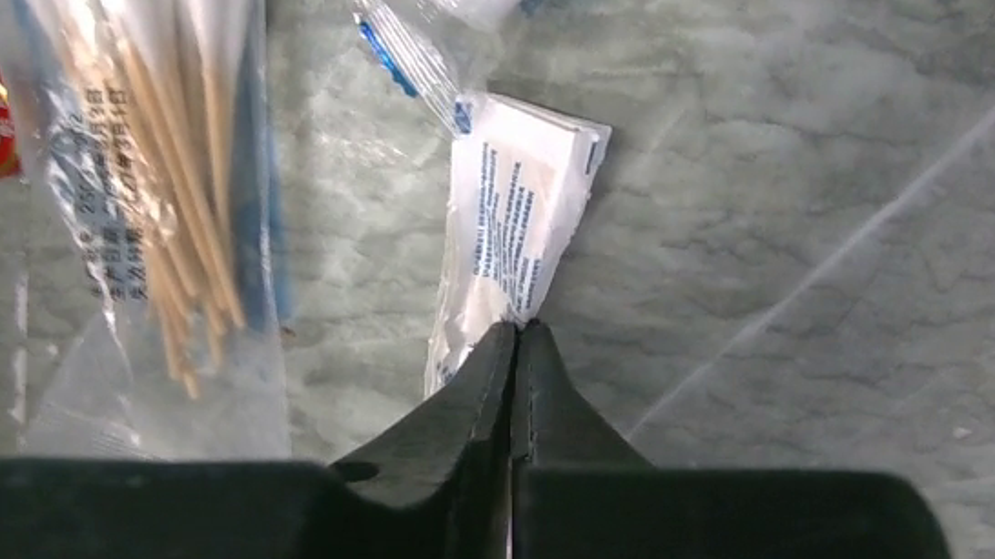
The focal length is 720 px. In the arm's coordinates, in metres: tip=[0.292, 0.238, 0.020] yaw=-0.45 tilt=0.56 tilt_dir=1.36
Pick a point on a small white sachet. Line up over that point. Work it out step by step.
Small white sachet: pixel (505, 228)
Where the gripper would land: (524, 329)
Offset right in the image ≈ -0.001 m
Offset up in the image ≈ 0.025 m
Image right, in the arm's axes = (cos(yaw), sin(yaw)) = (cos(-0.45), sin(-0.45)) = (0.900, -0.435)
Image up, in the arm's axes = (-sin(yaw), cos(yaw)) = (0.435, 0.900)
Move = offset right · image right + offset up · image up = -0.001 · (0.900, -0.435) + 0.025 · (0.435, 0.900) = (0.010, 0.023) m
Goal = tip + move = (0.292, 0.238) + (0.010, 0.023) = (0.302, 0.261) m
Length of the move = √(0.010² + 0.023²) = 0.025 m
Already lined up (within 0.02 m)? 0.025 ≥ 0.02, so no
